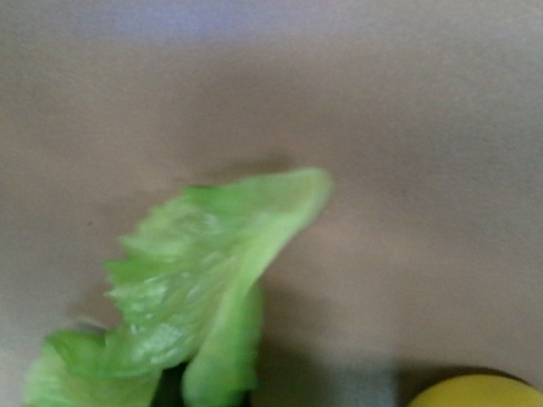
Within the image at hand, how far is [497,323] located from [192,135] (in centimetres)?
10.0

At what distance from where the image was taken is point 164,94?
11.7cm

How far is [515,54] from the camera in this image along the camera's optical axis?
0.347 feet

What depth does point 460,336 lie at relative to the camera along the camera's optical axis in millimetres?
139

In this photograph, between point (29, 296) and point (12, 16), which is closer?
point (12, 16)

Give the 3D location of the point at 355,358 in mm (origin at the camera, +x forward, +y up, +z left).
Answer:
(147, -48, -26)

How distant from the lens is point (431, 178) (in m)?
0.120

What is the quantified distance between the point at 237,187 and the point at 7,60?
67 millimetres

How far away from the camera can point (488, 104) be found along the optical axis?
11.1 cm

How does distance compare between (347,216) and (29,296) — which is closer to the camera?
(347,216)

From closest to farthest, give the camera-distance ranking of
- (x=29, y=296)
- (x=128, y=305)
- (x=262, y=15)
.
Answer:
(x=262, y=15), (x=128, y=305), (x=29, y=296)

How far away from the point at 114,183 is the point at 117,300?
0.033 m

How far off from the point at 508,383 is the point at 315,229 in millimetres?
70

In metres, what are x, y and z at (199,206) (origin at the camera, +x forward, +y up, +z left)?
(0.121, -0.001, 0.019)

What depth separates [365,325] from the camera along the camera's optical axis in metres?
0.141

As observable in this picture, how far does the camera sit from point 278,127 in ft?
0.386

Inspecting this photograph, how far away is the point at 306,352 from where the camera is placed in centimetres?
14.8
